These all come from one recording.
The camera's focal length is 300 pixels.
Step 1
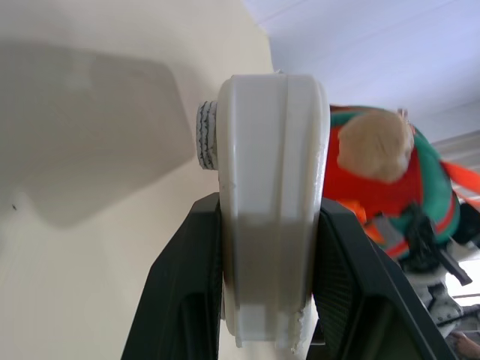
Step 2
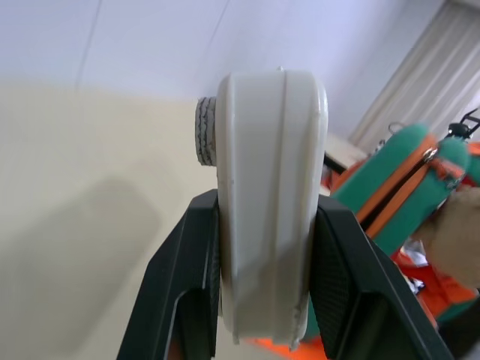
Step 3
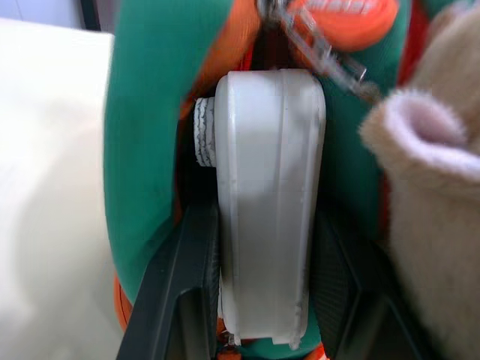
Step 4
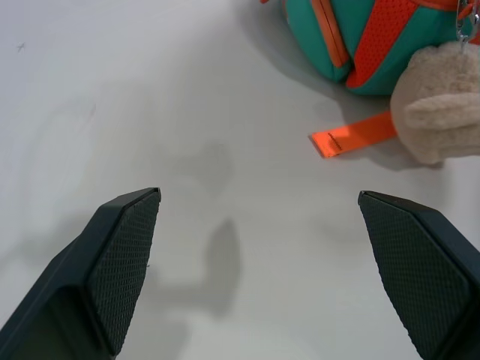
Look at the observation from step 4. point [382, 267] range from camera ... 8.9 centimetres.
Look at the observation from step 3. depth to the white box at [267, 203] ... 7.4 centimetres.
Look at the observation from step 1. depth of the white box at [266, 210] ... 7.5 centimetres.
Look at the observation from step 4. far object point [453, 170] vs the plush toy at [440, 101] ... Point [453, 170].
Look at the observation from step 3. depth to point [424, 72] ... 6.3 centimetres.
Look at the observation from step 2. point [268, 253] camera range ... 7.6 centimetres.
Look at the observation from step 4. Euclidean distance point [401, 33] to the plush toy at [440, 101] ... 4.9 centimetres.
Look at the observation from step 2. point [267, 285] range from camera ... 7.9 centimetres.
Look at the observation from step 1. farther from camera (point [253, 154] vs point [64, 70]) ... Point [64, 70].
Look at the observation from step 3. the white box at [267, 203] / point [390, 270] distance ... 3.1 centimetres.
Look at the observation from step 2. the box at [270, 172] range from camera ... 7.3 centimetres.
